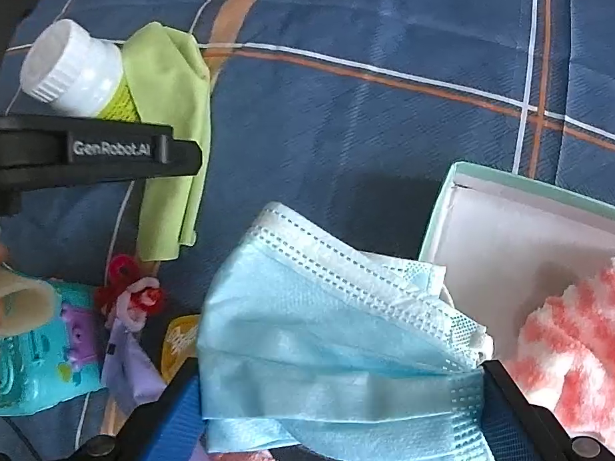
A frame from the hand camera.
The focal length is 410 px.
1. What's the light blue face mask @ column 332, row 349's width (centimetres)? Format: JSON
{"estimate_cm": 6.1}
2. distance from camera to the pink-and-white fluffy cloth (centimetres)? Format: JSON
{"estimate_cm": 14.7}
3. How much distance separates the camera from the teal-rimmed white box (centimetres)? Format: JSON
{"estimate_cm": 19.6}
